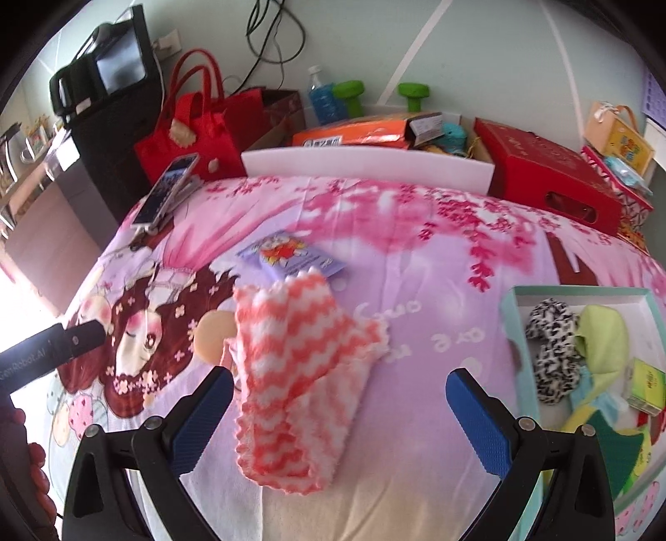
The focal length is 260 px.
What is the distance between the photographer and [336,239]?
0.264 metres

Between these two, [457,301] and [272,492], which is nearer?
[272,492]

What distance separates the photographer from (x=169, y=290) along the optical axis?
24.5 cm

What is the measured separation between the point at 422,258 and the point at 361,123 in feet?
0.815

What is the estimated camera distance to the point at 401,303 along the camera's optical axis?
21.3 cm

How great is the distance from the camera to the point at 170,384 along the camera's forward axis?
0.596 ft

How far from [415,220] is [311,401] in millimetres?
223

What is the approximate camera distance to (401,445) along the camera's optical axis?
14.6 centimetres

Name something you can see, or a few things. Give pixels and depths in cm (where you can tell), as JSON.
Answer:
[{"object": "light green cloth", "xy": [603, 336]}, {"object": "round peach sponge", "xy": [212, 336], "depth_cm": 19.1}, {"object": "green tissue pack", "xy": [647, 386]}, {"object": "small purple tissue pack", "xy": [291, 253], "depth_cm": 23.5}]

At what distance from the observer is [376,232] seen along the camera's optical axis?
26.6 centimetres

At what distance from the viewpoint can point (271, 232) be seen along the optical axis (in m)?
0.282

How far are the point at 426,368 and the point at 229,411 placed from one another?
6.00 inches

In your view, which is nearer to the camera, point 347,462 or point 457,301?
point 347,462

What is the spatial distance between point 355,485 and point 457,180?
382mm

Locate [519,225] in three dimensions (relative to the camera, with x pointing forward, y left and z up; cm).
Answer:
(25.9, -23.3, 8.7)

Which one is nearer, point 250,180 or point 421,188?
point 421,188

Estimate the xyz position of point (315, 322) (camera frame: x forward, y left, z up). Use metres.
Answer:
(0.156, 0.014, -0.018)

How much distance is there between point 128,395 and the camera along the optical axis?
0.174 metres
